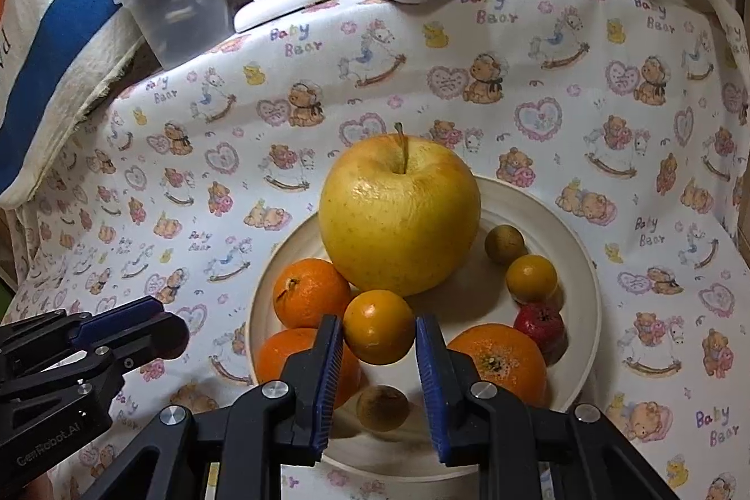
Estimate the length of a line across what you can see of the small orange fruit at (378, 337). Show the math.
Physical size ≈ 2.7 cm
Endpoints: (378, 289), (378, 365)
Size in the image = 365 - 289 = 76 px
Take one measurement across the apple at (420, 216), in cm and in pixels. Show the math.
Physical size ≈ 8.2 cm
Endpoints: (318, 201), (478, 226)
Size in the image = √((478 - 318)² + (226 - 201)²) = 162 px
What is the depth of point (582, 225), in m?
0.230
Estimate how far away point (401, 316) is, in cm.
11.5
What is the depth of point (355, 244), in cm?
16.3
